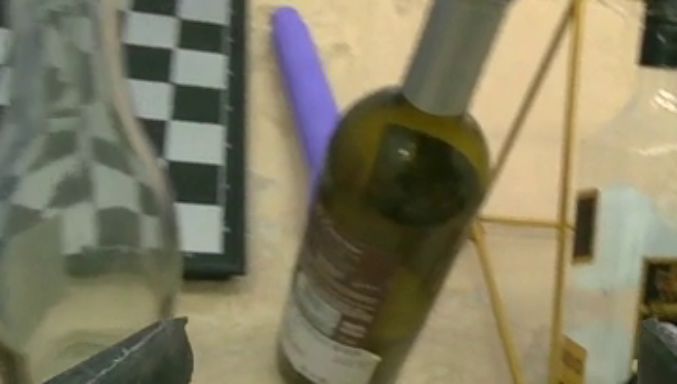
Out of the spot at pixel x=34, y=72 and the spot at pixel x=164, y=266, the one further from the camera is the spot at pixel x=164, y=266.
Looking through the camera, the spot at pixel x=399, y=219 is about 0.333 metres away.
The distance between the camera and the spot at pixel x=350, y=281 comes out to 0.364 metres.
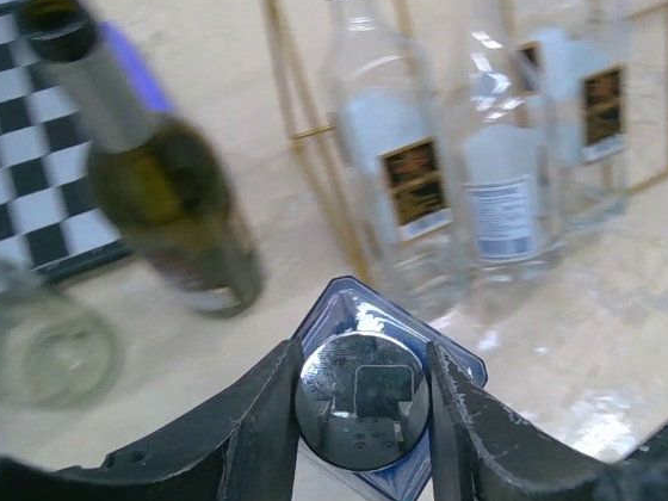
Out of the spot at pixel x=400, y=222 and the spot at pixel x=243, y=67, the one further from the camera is the spot at pixel x=243, y=67.
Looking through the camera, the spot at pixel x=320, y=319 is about 0.159 metres away.
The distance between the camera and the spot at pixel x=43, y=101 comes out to 0.515 metres.
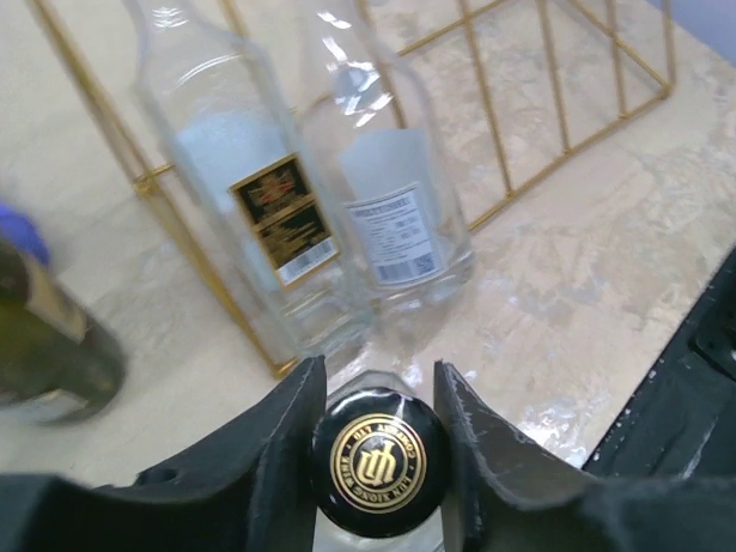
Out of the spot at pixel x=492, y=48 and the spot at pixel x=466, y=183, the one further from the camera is the spot at pixel x=492, y=48.
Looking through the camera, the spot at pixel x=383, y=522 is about 0.105 metres away.
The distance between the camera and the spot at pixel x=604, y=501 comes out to 0.037 metres.
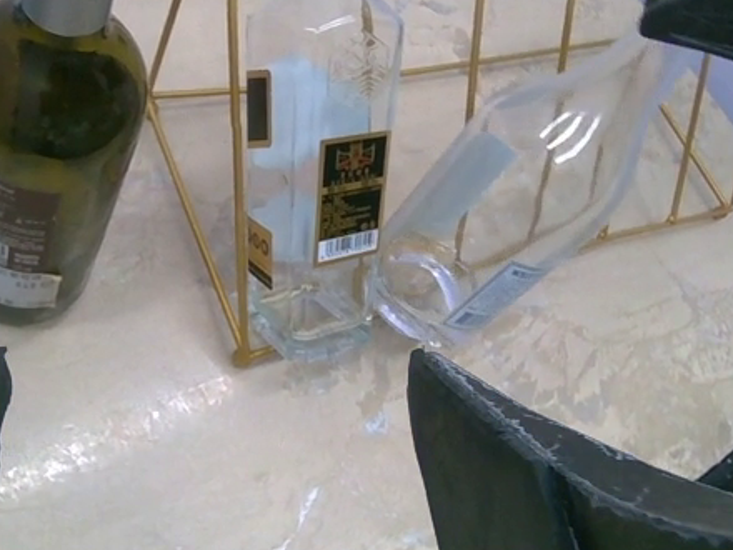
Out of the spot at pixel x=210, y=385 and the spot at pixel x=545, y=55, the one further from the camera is the spot at pixel x=545, y=55.
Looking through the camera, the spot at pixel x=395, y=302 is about 0.433 metres away.
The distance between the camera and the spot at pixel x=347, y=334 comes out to 0.431 metres.
